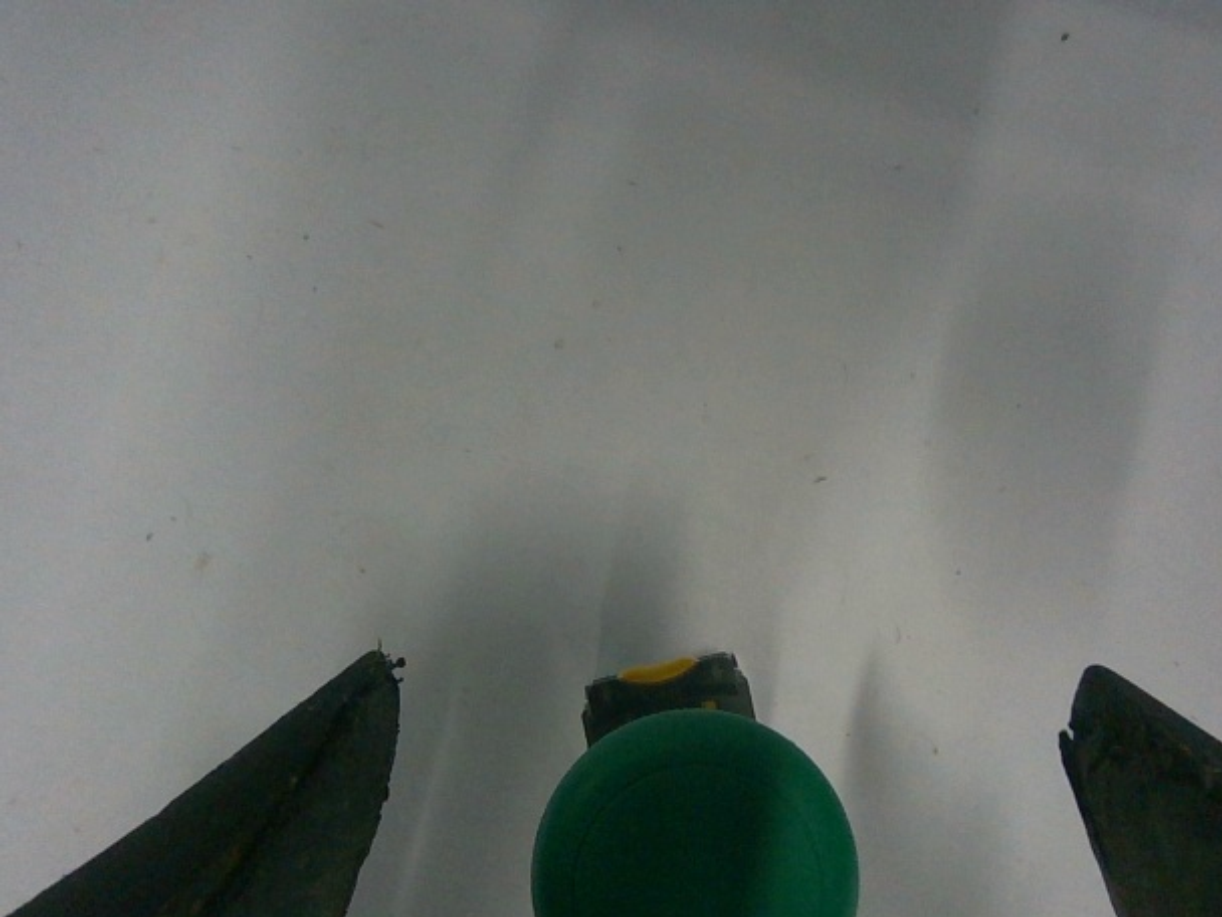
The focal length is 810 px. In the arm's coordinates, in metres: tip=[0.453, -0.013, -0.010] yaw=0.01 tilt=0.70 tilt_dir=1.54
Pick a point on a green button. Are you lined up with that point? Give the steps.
Green button: at (694, 847)
Spot straight below the gripper: (693, 665)
Gap right in the image ≈ -0.005 m
Gap up in the image ≈ -0.017 m
Image right, in the arm's axes = (cos(yaw), sin(yaw)) = (cos(0.01), sin(0.01)) = (1.000, 0.010)
Image up, in the arm's axes = (-sin(yaw), cos(yaw)) = (-0.010, 1.000)
Move = gap right * image right + gap up * image up = -0.005 * (1.000, 0.010) + (-0.017) * (-0.010, 1.000) = (-0.005, -0.017) m
Goal = tip + move = (0.453, -0.013) + (-0.005, -0.017) = (0.448, -0.030) m
Length of the move = sqrt((-0.005)^2 + (-0.017)^2) = 0.018 m
Lined up (within 0.02 m)? 0.018 < 0.02, so yes
